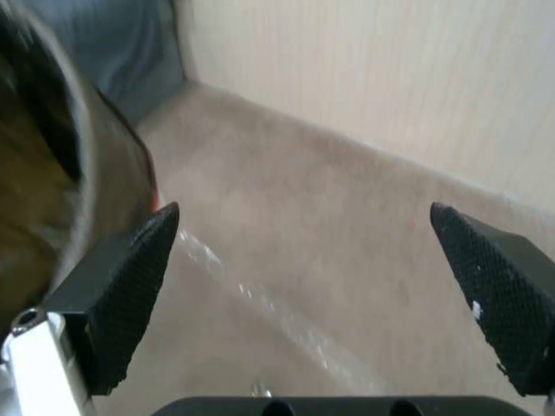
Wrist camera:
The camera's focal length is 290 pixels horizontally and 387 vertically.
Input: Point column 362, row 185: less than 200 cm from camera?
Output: yes
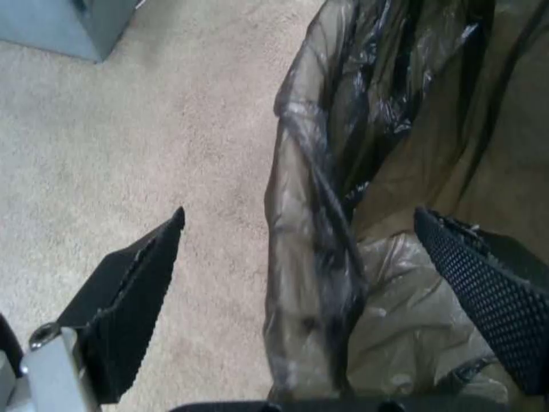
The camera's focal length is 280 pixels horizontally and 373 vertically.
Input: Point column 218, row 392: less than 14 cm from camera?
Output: no
